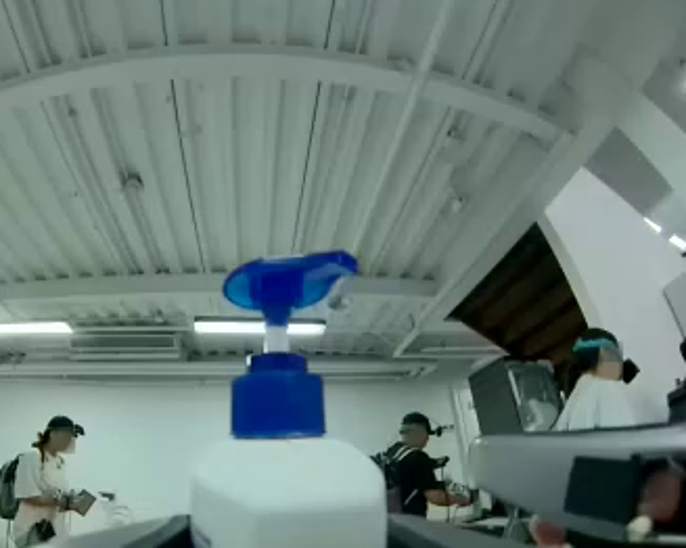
The camera's distance to the spot at pixel 272,139 comes out to 179 cm.
The estimated depth of the spot at pixel 398,283 from the camera is 293 cm.
The estimated distance from the spot at pixel 398,283 to the spot at pixel 272,139 is 167 cm.
The camera's distance to the spot at pixel 224,381 comes out to 350 cm.
The real-world distance between the spot at pixel 49,325 and the spot at pixel 224,381 is approximately 208 cm.
The distance between the lens and the spot at pixel 287,88 is 160 cm.
